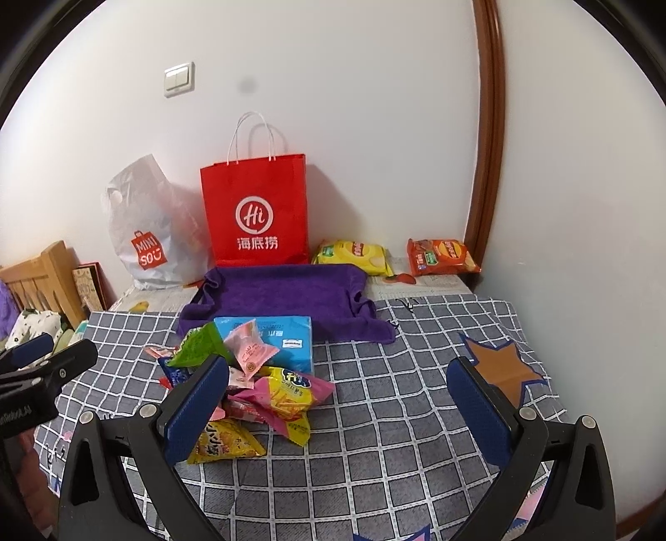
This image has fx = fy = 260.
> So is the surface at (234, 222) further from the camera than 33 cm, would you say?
yes
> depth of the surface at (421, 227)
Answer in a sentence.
The estimated depth of the surface at (421, 227) from the camera is 68.1 cm.
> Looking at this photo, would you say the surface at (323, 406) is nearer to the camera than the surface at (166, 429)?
no
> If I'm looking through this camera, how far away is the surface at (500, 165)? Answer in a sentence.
Seen from the camera, the surface at (500, 165) lies at a depth of 53.1 cm.
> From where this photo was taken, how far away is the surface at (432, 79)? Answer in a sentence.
The camera is separated from the surface at (432, 79) by 46.0 cm.
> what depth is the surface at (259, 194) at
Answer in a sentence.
In this image, the depth of the surface at (259, 194) is roughly 49.0 cm.
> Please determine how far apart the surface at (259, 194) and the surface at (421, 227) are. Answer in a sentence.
The straight-line distance between the surface at (259, 194) and the surface at (421, 227) is 43.9 cm.
